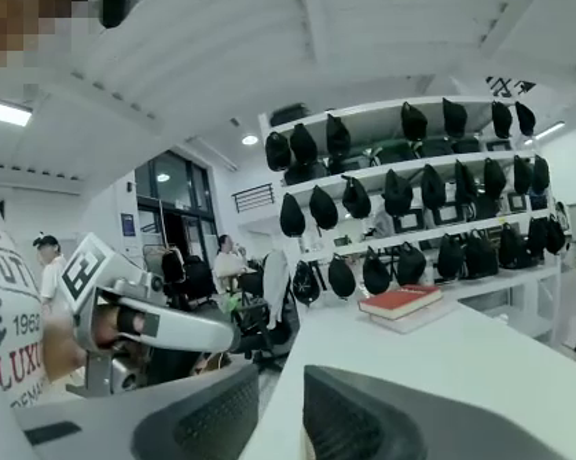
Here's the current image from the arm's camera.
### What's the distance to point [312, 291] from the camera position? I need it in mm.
~1152 mm

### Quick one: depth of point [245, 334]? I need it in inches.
~58.8 in

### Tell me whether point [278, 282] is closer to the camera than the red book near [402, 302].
nope

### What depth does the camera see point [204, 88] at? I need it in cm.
~181.6 cm

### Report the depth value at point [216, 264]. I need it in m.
~2.494 m

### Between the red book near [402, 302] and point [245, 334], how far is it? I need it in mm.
~1307 mm

